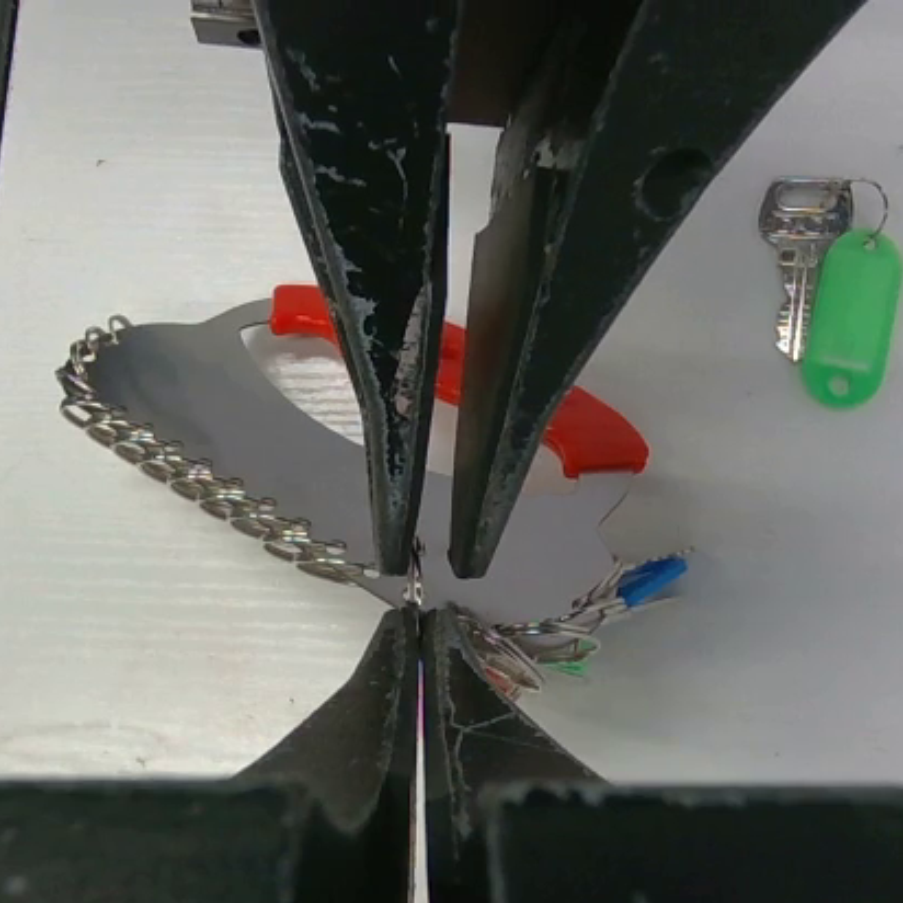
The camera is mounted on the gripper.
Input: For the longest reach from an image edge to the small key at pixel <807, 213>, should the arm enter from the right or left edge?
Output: left
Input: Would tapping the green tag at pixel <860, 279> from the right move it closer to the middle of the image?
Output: yes
